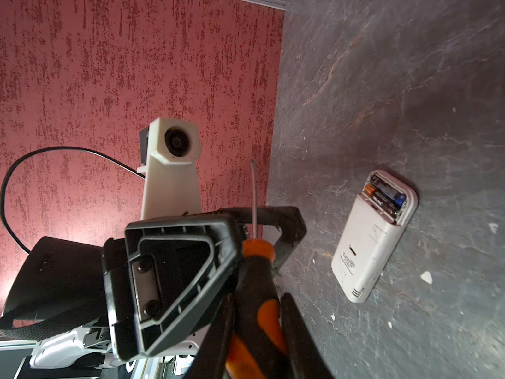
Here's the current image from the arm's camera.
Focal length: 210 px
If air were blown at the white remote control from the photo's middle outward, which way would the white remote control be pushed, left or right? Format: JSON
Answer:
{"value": "right"}
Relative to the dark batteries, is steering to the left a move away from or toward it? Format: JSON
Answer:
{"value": "away from"}
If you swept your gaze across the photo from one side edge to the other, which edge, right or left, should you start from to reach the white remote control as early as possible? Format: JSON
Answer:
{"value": "right"}
